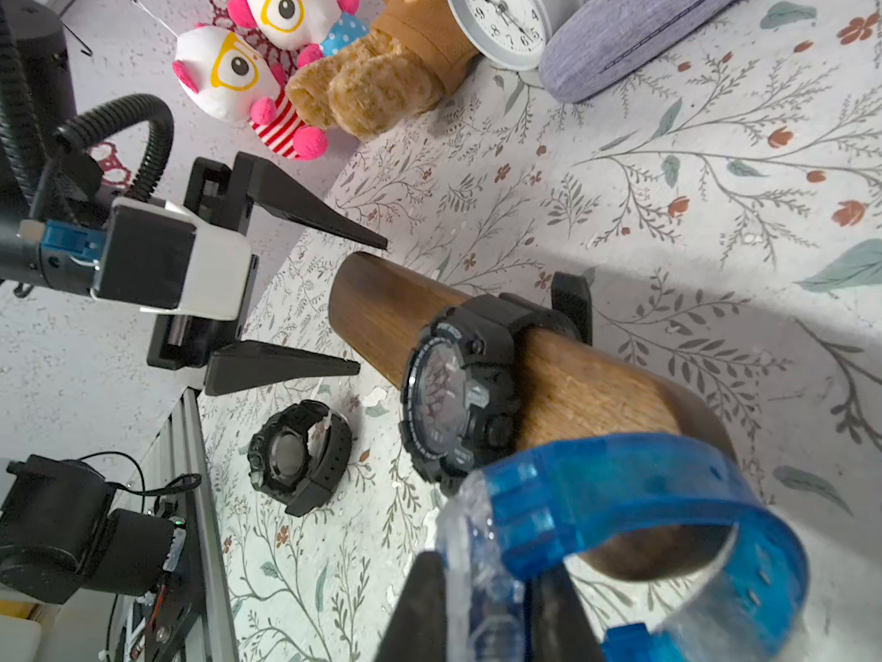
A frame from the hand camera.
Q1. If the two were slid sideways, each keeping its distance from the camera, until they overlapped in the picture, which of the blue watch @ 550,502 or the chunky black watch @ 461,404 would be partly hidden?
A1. the chunky black watch

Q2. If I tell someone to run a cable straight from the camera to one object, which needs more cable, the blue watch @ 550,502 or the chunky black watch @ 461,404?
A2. the chunky black watch

